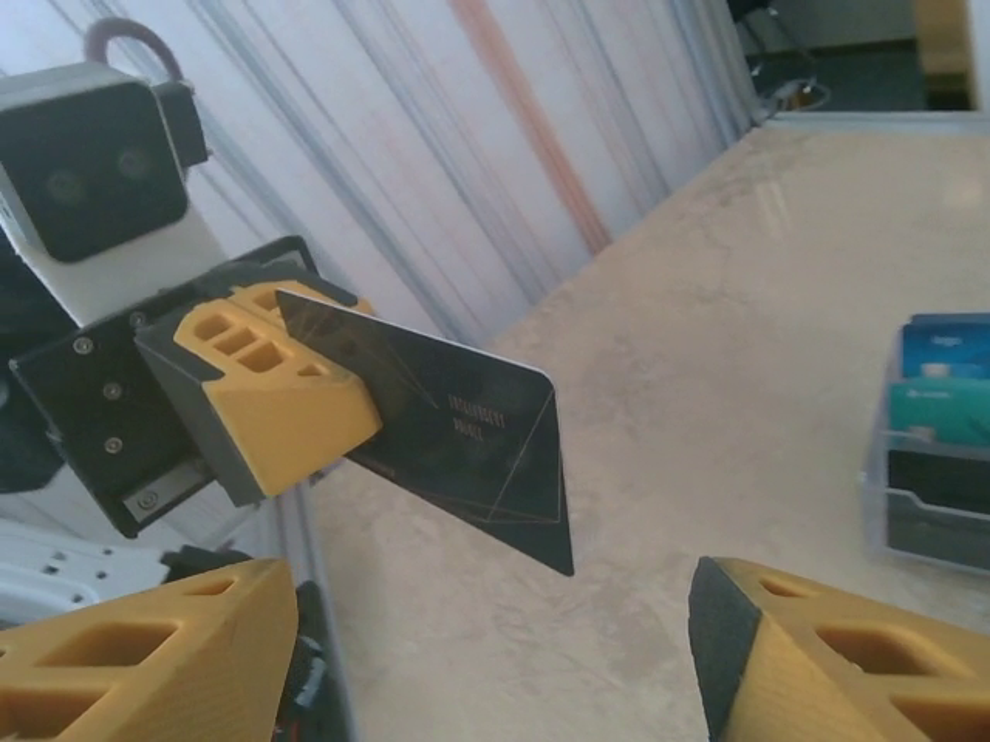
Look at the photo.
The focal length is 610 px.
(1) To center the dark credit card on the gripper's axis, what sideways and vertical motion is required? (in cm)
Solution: left 0.6 centimeters; up 0.1 centimeters
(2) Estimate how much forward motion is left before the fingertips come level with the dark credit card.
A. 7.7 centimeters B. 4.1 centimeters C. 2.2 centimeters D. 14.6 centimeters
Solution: B.
